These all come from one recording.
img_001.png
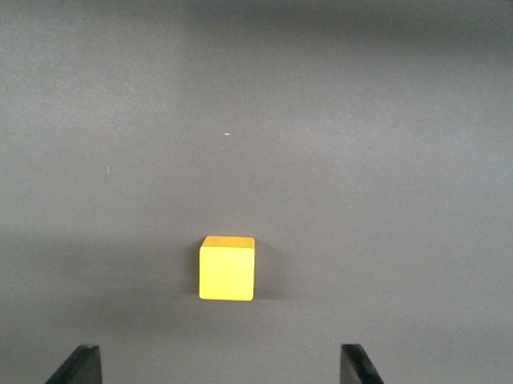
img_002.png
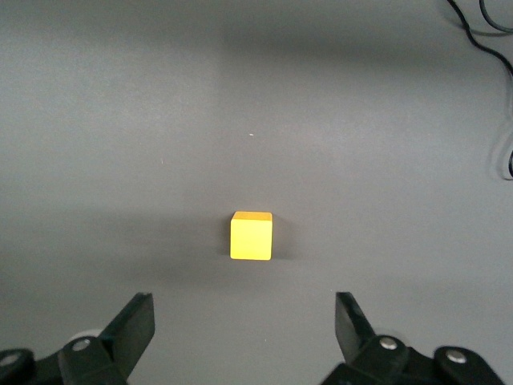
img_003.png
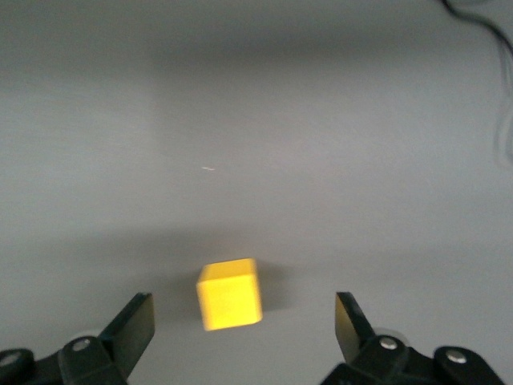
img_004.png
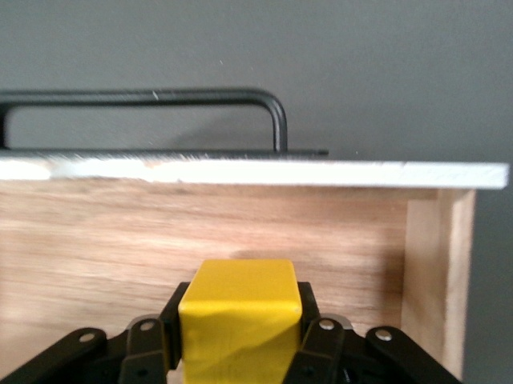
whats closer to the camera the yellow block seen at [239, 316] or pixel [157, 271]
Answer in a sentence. Pretty sure it's the yellow block seen at [239, 316].
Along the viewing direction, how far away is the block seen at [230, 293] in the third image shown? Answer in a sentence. I'd say 29.1 centimeters.
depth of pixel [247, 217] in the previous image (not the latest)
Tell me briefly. 33.5 centimeters from the camera.
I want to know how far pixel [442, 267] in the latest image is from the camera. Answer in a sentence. I'd say 16.5 centimeters.
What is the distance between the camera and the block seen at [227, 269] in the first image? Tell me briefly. Approximately 36.8 centimeters.
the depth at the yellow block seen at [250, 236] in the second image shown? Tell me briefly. Approximately 37.5 centimeters.
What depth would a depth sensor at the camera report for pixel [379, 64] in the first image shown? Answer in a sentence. It's 40.1 centimeters away.
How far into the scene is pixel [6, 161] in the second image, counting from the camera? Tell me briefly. Depth: 41.7 centimeters.
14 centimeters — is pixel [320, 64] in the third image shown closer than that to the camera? no
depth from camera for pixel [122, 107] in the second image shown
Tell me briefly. 40.4 centimeters, roughly.
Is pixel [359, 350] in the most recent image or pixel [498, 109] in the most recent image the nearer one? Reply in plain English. Pixel [359, 350] in the most recent image, by the look of it.
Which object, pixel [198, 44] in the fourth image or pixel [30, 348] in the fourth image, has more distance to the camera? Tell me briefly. Farther: pixel [198, 44] in the fourth image
